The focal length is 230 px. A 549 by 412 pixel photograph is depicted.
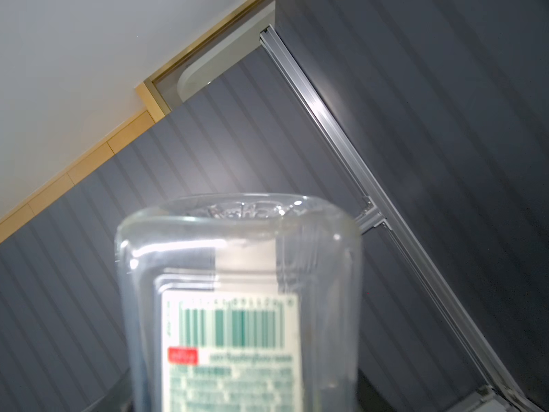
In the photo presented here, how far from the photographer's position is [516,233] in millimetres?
338

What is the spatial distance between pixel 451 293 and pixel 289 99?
0.564 meters

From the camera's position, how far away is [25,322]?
0.524m

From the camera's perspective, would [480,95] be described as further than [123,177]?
No

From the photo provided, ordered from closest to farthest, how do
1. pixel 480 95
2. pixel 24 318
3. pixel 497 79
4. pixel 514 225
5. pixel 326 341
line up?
pixel 326 341 → pixel 497 79 → pixel 480 95 → pixel 514 225 → pixel 24 318

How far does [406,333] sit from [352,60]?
589 millimetres

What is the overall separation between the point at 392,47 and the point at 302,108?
0.907 ft

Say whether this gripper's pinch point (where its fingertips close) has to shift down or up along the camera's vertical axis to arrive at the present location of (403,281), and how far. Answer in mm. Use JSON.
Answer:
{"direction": "down", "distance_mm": 123}

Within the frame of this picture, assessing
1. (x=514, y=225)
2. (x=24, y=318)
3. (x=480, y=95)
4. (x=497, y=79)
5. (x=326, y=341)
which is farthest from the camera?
(x=24, y=318)

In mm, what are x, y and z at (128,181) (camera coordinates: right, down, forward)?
(-374, -60, 545)

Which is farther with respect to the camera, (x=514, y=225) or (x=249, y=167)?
(x=249, y=167)

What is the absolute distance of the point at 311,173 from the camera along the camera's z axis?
22.98 inches

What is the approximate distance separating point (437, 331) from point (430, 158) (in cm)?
44.9

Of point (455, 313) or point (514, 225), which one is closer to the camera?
point (514, 225)

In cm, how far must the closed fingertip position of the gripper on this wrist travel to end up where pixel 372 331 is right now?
61.5

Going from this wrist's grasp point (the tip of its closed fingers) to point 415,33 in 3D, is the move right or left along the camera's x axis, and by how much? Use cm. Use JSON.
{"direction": "right", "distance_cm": 17.2}

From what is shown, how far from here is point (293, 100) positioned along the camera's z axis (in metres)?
0.579

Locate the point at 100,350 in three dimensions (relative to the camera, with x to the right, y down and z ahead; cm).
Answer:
(-44.5, 34.7, 54.2)

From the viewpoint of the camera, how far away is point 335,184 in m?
0.589

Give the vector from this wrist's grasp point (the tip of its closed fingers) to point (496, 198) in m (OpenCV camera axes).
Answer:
(0.289, -0.057, 0.236)

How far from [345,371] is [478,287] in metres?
0.551

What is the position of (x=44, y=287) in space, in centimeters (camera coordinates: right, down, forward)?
(-59.7, 20.0, 52.8)

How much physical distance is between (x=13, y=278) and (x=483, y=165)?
98.3 centimetres

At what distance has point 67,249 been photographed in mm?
533

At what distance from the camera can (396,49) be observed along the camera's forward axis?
1.037ft

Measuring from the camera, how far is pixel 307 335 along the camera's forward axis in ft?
0.206

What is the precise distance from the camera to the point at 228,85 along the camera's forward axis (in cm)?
56.5
